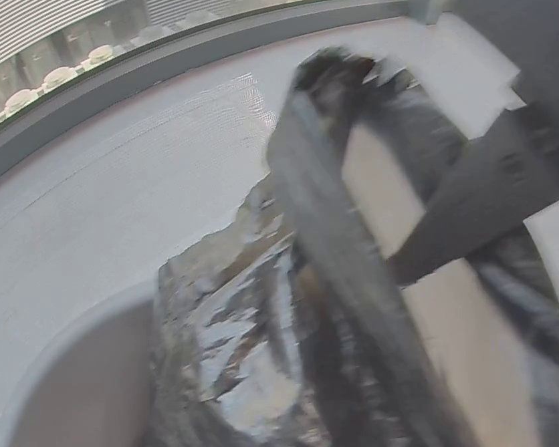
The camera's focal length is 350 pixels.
deeper object, pixel column 120, row 121 vs pixel column 70, row 232 ... Pixel column 120, row 121
estimated depth of pixel column 128, row 139 ... 0.69 m
pixel column 245, row 128 depth from viewpoint ... 0.68 m
pixel column 419, row 29 depth value ... 1.03 m
farther object (pixel column 236, row 82 | pixel column 558, row 269) ... Pixel column 236, row 82
pixel column 128, row 139 / pixel column 120, row 121 distance ... 0.07 m
